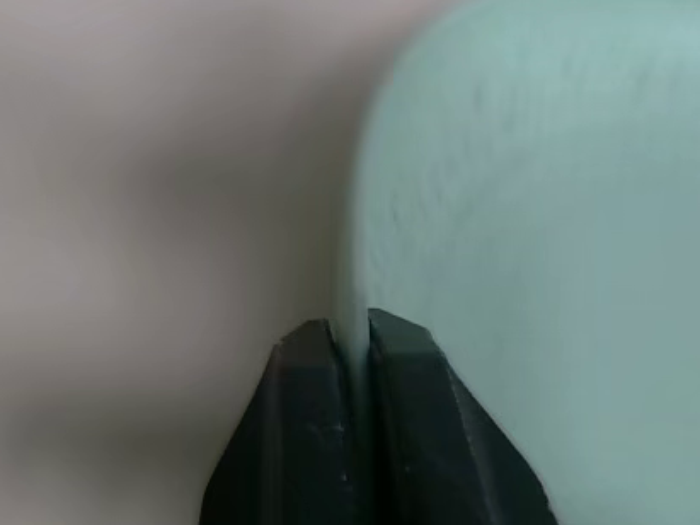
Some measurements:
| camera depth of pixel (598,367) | 12.3 cm |
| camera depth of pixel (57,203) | 11.9 cm |
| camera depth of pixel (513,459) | 6.9 cm |
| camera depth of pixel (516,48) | 14.9 cm |
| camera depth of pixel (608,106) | 15.5 cm |
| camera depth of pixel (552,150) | 14.6 cm |
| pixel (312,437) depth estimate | 6.7 cm |
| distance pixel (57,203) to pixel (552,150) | 9.9 cm |
